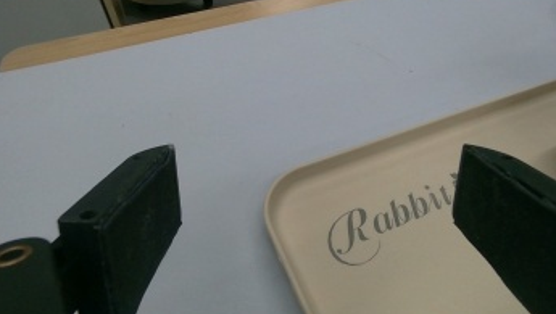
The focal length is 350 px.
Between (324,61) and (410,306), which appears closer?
(410,306)

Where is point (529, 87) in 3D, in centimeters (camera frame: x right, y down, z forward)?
(20.1, -5.5, 27.4)

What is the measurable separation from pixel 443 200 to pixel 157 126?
212 millimetres

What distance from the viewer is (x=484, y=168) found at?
0.087 m

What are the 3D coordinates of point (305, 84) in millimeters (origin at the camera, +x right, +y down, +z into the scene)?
(24, -64, 306)

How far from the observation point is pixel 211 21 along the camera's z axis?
1.412 ft

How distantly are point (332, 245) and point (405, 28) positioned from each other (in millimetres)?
274

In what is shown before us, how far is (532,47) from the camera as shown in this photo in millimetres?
334

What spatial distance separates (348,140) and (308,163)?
0.046 meters

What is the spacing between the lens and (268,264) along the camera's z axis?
0.194 metres

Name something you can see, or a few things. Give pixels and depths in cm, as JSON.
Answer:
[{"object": "tray", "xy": [423, 271], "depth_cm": 18.7}]

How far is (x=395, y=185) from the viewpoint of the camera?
0.225 meters

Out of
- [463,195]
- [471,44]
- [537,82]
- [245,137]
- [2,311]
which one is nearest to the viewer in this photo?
[2,311]

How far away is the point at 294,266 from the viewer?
191mm

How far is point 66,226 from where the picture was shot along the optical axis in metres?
0.063

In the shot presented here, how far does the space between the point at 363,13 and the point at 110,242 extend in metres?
0.398

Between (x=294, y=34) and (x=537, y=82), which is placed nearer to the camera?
(x=537, y=82)

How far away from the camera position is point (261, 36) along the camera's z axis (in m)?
0.367
